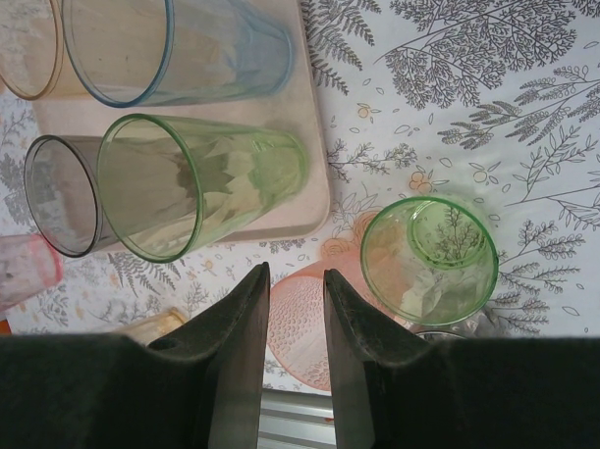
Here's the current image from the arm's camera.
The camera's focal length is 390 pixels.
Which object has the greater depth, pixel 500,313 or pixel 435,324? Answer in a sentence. Of pixel 500,313 and pixel 435,324, the one farther from the camera is pixel 500,313.
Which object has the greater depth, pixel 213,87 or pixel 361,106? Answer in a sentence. Of pixel 213,87 and pixel 361,106, the one farther from the camera is pixel 361,106.
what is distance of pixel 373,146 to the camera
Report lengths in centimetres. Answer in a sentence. In this image, the depth of pixel 373,146 is roughly 29 centimeters.
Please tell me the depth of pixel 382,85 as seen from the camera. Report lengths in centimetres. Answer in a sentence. The z-distance from the camera to pixel 382,85 is 28 centimeters.
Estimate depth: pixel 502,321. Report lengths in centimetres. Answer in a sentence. The distance between the lens and pixel 502,321 is 27 centimeters.
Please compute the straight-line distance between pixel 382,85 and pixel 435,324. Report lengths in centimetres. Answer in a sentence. distance from pixel 382,85 to pixel 435,324 is roughly 17 centimeters
